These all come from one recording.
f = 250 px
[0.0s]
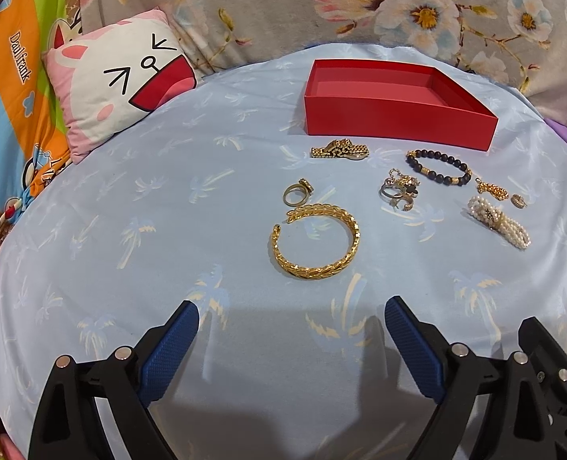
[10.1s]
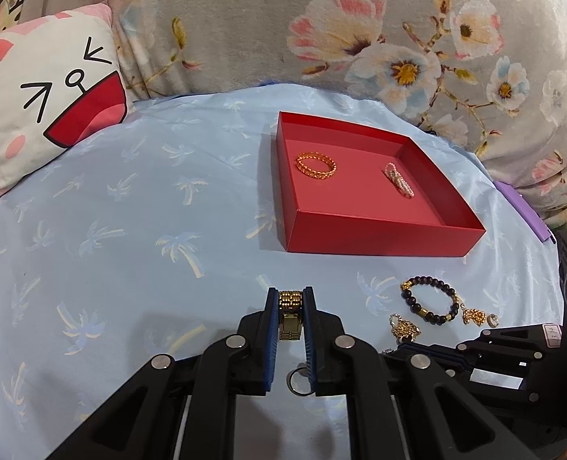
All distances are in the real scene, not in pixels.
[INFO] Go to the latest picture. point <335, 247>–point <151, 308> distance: 16 cm.
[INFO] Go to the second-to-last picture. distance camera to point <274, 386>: 10 cm.
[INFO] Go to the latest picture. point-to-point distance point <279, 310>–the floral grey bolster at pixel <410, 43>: 54 cm.
